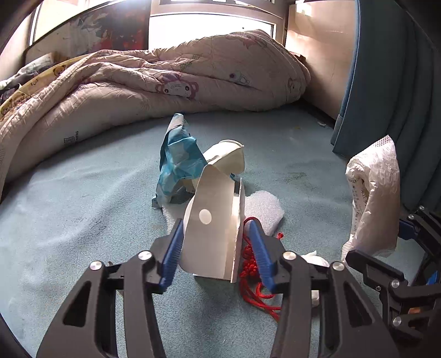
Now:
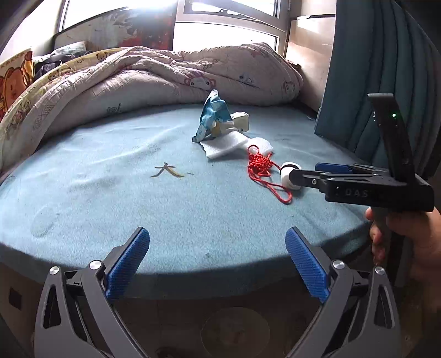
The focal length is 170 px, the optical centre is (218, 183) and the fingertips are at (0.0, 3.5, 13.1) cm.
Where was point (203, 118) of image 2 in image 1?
[161, 172]
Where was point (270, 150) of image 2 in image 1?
[280, 219]
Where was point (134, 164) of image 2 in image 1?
[74, 261]
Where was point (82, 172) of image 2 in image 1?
[30, 260]
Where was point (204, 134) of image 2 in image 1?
[166, 201]
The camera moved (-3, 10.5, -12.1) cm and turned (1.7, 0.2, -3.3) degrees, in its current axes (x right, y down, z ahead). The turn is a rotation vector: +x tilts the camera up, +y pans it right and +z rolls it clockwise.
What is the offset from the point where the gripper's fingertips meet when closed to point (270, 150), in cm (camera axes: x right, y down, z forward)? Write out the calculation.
Same point in image 1: (280, 219)
Lens distortion: small
With the camera's turn undone = (280, 219) rotated by (-1.7, -0.2, 3.3) degrees = (277, 228)
Parallax in y = 228 − 150 = 78 px
Pixels from centre = 228 − 183 = 45 px
Depth = (focal length × move down − pixels from centre × move ahead) ÷ parallax = (170 × 10.5 − 45 × (-12.1)) ÷ 78 = (1785 − (-544.5)) ÷ 78 = 2329.5 ÷ 78 = 29.9 cm
Right of the camera ≈ 9.6 cm
Down from the camera ≈ -6.0 cm
Offset = (right, down, depth) − fingertips = (9.6, -6.0, 29.9) − (0.0, 3.5, 13.1) = (9.6, -9.5, 16.8) cm
Is that point where the fingertips would close? no
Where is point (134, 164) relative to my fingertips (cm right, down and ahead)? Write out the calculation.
Same point in image 1: (74, 261)
Lens distortion: too large to triangulate
Estimated depth ≈ 23.4 cm
Right of the camera ≈ -12.8 cm
Down from the camera ≈ -2.8 cm
Offset = (right, down, depth) − fingertips = (-12.8, -2.8, 23.4) − (0.0, 3.5, 13.1) = (-12.8, -6.3, 10.3) cm
Is that point where the fingertips would close? no
